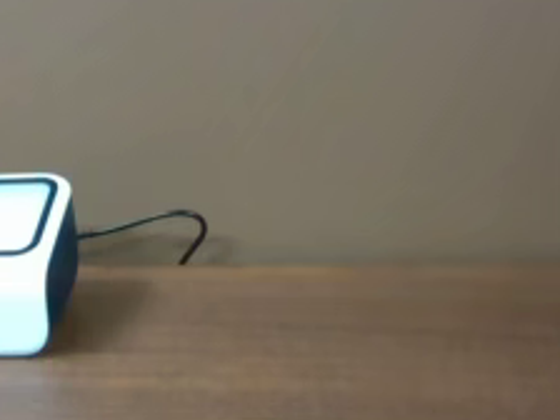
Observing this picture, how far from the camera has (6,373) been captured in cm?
49.0

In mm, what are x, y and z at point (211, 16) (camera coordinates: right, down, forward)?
(-50, -137, 591)

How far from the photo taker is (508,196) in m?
0.627

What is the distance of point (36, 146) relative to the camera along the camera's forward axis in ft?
2.066

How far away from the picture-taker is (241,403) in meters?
0.453

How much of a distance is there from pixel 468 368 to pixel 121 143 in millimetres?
308

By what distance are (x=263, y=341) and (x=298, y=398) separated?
0.234 ft

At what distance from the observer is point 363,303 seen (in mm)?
570

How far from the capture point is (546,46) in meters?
0.589

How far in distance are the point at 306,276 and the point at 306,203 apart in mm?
59

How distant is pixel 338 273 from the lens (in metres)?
0.616

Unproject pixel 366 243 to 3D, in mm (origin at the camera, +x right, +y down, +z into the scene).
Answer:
(65, 28, 645)

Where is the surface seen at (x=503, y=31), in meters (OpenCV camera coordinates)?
(0.150, -0.120, 0.587)

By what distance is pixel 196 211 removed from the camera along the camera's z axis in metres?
0.643

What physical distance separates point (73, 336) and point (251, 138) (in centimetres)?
20.1

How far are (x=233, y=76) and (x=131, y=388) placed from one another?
0.819 feet

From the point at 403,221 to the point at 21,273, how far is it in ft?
0.964

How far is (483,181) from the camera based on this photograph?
62.4cm
